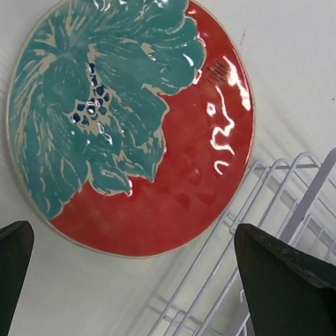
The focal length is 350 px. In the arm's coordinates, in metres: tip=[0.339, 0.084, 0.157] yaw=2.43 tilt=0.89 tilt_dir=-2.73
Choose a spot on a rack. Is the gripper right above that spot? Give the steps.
Rack: pixel (292, 227)
Where the gripper would land: (61, 194)
Error right in the image ≈ 0.131 m
Error up in the image ≈ -0.018 m
Image right, in the arm's axes = (cos(yaw), sin(yaw)) = (cos(2.43), sin(2.43)) = (-0.757, 0.653)
Image up, in the arm's axes = (-sin(yaw), cos(yaw)) = (-0.653, -0.757)
Move = error right × image right + error up × image up = 0.131 × (-0.757, 0.653) + (-0.018) × (-0.653, -0.757) = (-0.087, 0.099) m
New position = tip + move = (0.339, 0.084) + (-0.087, 0.099) = (0.252, 0.183) m
Distance to move = √((-0.087)² + 0.099²) = 0.132 m
Lined up (within 0.02 m)? 0.132 ≥ 0.02, so no
